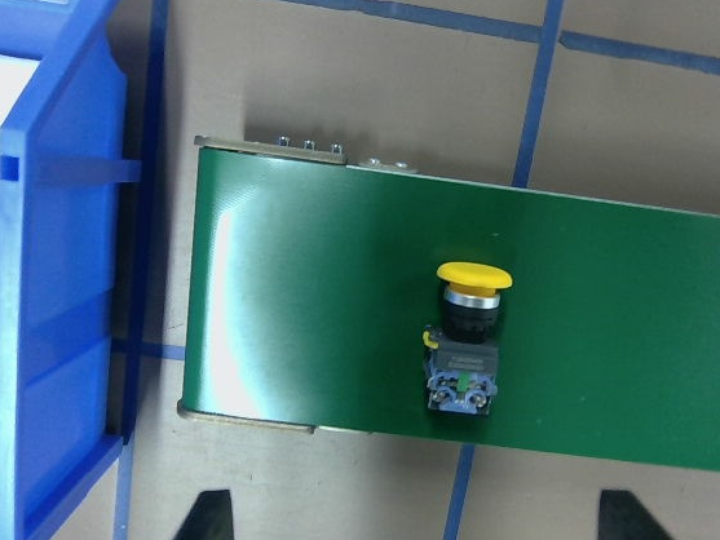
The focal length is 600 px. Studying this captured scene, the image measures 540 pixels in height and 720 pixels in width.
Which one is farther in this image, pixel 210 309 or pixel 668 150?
pixel 668 150

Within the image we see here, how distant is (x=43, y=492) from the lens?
33.2 centimetres

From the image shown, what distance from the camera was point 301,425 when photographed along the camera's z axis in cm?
35.0

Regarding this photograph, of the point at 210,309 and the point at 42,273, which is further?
the point at 210,309

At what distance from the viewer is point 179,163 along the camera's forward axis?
39.0 cm

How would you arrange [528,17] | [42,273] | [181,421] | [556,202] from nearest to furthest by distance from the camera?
1. [42,273]
2. [556,202]
3. [528,17]
4. [181,421]

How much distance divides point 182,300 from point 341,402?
136mm

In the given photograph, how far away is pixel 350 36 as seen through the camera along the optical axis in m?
0.377

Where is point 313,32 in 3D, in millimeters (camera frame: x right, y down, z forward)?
(-29, -147, 377)

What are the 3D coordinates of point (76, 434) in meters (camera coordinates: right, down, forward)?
(-0.174, 0.102, 0.371)

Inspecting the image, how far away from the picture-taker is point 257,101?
38.3 centimetres

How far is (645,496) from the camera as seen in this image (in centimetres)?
43.3

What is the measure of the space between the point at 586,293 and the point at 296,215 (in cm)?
16.8

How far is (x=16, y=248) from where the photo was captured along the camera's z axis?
26.0cm

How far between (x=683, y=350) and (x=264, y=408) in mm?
245

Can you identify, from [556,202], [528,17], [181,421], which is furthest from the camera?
[181,421]

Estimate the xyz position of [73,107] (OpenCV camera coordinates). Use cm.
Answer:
(-14.1, -8.0, 30.0)

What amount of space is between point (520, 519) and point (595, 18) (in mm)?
348

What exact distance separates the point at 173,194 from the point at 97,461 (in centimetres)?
17.8

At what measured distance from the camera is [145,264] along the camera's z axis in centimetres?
40.1

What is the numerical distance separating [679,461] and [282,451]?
25.8 centimetres

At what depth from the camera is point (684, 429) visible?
1.145 feet

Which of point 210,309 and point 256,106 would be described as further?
point 256,106
